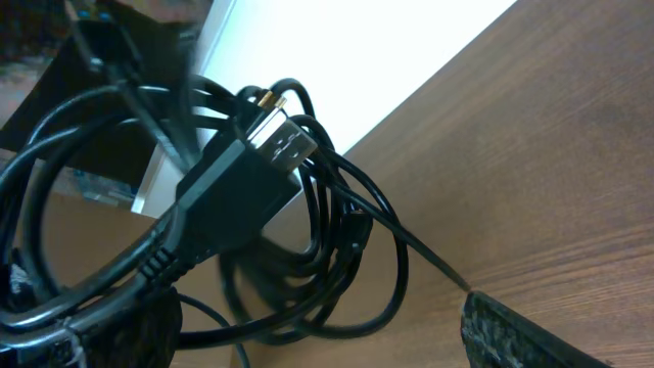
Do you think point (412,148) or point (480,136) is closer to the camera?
point (480,136)
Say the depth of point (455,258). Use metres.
0.463
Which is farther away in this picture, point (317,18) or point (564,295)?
point (317,18)
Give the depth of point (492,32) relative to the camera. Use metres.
0.547
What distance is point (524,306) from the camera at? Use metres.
0.367
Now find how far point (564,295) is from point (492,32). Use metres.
0.423
